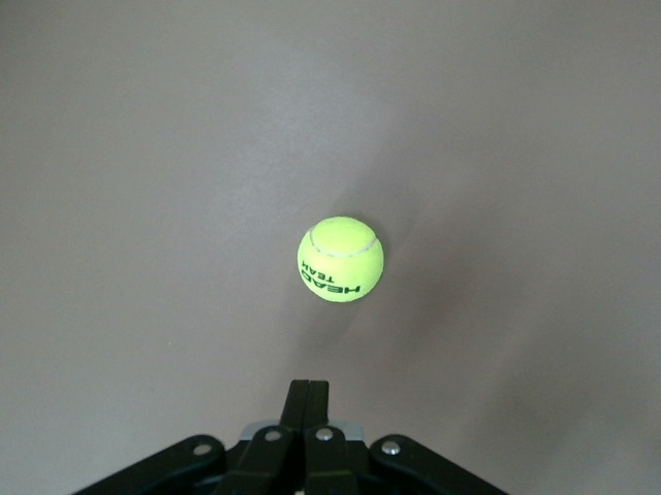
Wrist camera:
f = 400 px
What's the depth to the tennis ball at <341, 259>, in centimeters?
28.6
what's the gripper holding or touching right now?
nothing
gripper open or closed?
closed
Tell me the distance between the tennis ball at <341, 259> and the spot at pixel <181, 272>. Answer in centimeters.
15.0
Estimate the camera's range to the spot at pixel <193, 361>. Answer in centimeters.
35.3
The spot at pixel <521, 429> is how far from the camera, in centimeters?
35.8
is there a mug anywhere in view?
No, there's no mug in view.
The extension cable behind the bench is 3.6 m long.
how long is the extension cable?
3.6 m
